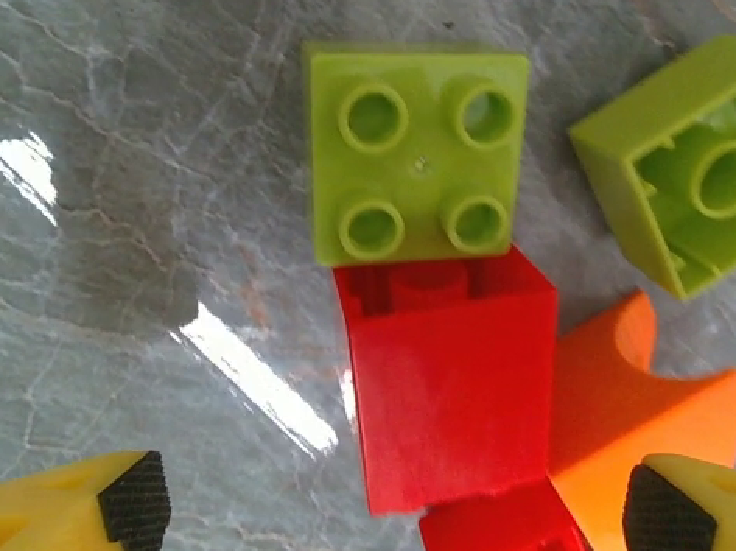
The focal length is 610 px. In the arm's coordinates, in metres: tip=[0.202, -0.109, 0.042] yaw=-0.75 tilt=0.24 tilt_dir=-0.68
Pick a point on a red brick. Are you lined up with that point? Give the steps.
Red brick: at (450, 386)
Where the gripper would land: (389, 464)
Error right in the picture: about 0.010 m
Error up in the picture: about 0.013 m
Picture right, in the arm's axes = (cos(yaw), sin(yaw)) = (cos(-0.75), sin(-0.75)) = (0.732, -0.682)
Picture up, in the arm's axes = (-sin(yaw), cos(yaw)) = (0.682, 0.732)
Move = error right * picture right + error up * picture up = 0.010 * (0.732, -0.682) + 0.013 * (0.682, 0.732) = (0.016, 0.003) m
New position = tip + move = (0.202, -0.109) + (0.016, 0.003) = (0.218, -0.106) m
Length of the move = sqrt(0.016^2 + 0.003^2) = 0.016 m
Lined up (within 0.02 m)? 0.016 < 0.02, so yes
